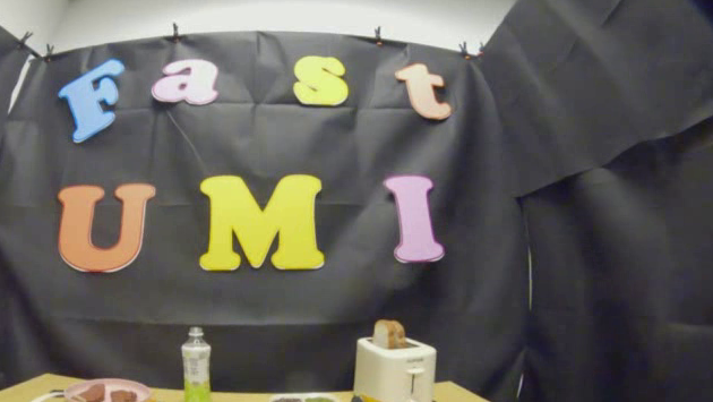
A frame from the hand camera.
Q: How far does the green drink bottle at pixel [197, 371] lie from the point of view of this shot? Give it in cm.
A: The camera is 59.3 centimetres from the green drink bottle at pixel [197, 371].
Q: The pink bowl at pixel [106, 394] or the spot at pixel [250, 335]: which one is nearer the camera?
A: The pink bowl at pixel [106, 394].
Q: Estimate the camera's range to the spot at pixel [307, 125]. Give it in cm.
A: I'd estimate 114.3 centimetres.
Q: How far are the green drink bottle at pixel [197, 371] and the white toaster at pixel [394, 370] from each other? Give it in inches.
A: Somewhere around 15.5 inches.
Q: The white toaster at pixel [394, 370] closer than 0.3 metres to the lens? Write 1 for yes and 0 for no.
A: 0
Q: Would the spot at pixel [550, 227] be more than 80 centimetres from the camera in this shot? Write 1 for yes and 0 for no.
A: 1
